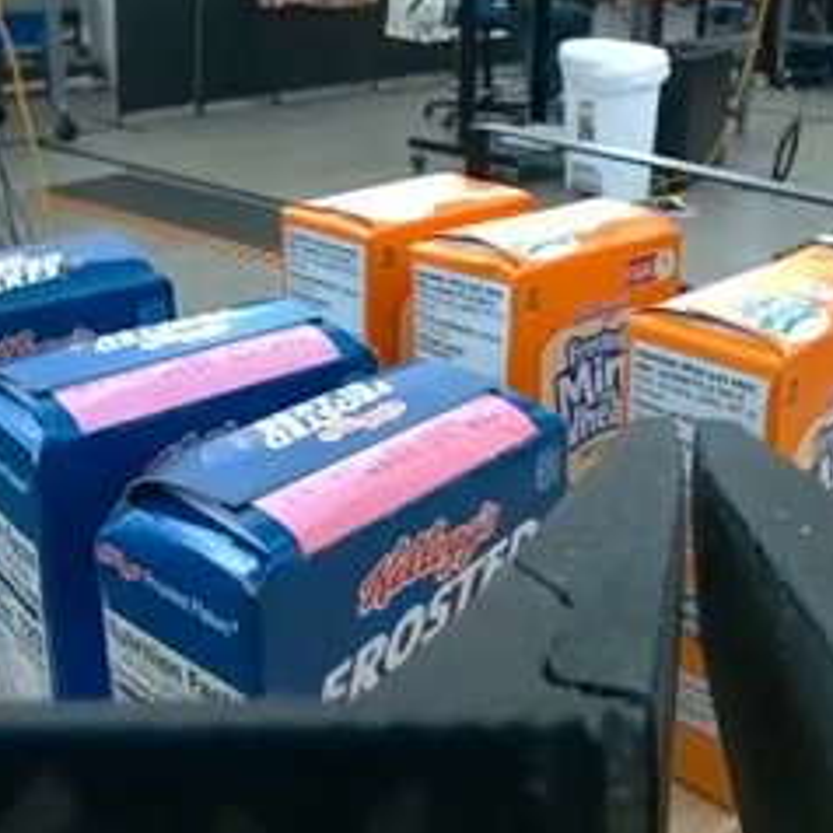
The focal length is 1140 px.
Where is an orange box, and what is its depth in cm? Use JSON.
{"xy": [351, 229], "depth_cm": 33.6}
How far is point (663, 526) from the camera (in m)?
0.080
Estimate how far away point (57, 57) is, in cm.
504.6
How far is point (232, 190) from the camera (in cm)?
428.9
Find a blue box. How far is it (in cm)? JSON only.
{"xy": [306, 544], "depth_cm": 17.0}
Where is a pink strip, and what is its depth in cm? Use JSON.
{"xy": [358, 488], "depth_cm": 18.0}
